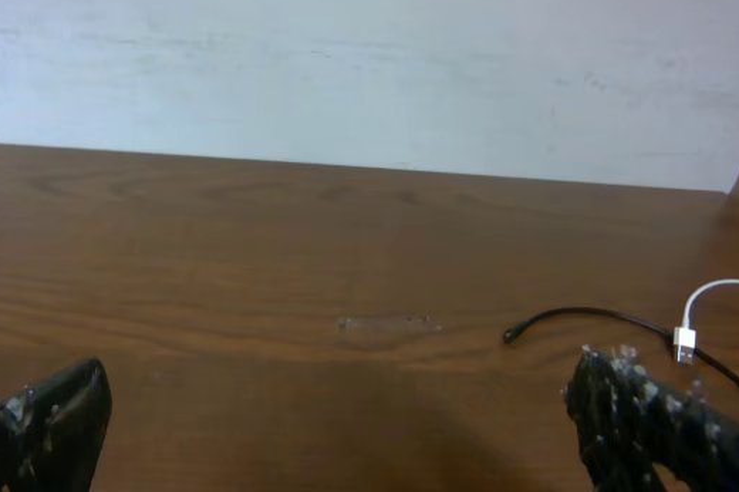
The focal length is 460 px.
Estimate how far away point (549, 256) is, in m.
0.463
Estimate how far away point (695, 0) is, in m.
0.517
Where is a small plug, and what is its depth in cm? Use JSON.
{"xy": [685, 336], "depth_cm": 34.9}
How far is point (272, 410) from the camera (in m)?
0.289
